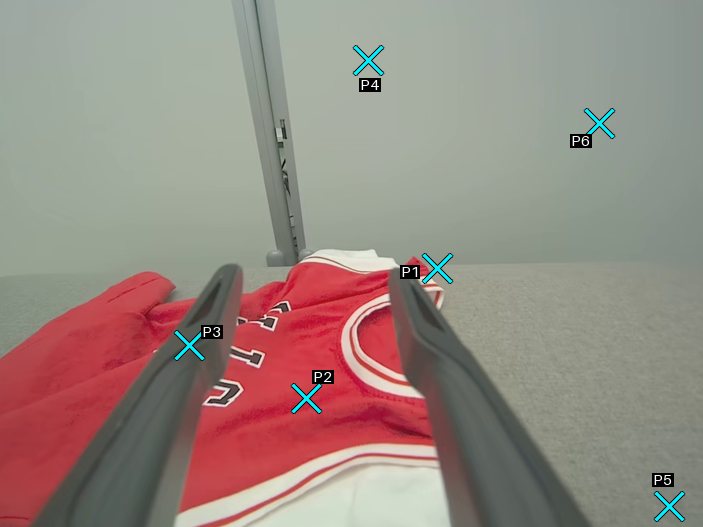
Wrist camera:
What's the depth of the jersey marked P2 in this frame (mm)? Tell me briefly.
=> Close to 256 mm.
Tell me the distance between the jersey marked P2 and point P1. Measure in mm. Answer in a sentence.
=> My estimate is 262 mm.
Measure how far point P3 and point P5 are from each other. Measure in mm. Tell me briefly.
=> Roughly 252 mm.
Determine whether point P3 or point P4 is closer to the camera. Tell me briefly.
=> Point P3, it seems.
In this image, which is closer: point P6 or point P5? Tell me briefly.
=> Point P5, by the look of it.
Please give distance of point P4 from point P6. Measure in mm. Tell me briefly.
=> 383 mm
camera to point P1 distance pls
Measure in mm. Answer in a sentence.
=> I'd say 464 mm.
